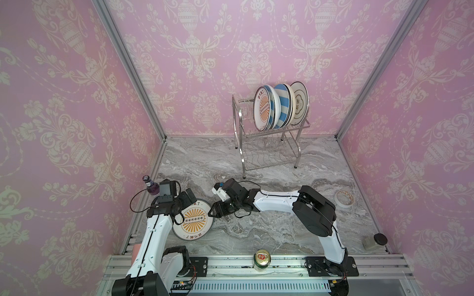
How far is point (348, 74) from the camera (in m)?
0.938
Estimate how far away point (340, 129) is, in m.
1.220
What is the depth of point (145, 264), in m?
0.430
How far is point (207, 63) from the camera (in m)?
0.901
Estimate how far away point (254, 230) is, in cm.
85.4
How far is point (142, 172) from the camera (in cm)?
103.1
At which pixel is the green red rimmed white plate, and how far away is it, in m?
(294, 104), 0.773 m
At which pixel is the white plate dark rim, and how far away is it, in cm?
(302, 96), 83.8 cm
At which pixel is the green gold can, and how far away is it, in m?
(262, 259), 0.677 m
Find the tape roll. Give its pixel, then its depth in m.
(344, 198), 0.952 m
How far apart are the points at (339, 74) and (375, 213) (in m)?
0.735
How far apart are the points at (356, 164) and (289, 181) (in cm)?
43.9
